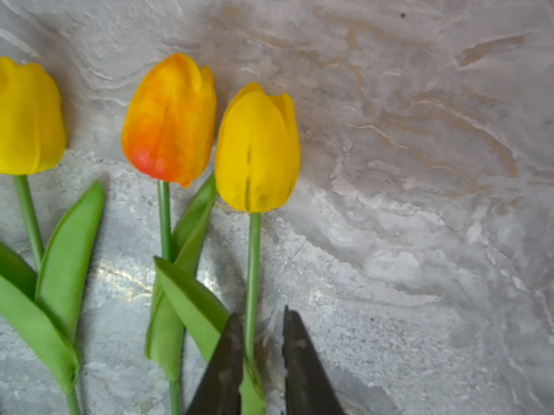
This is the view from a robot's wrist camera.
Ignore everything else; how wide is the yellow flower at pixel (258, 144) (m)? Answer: 0.030 meters
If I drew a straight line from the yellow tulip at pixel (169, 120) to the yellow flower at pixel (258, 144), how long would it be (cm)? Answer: 3.2 centimeters
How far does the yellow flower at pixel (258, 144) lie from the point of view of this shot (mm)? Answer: 101 millimeters
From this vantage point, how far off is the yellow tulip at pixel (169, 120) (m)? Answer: 0.101 meters
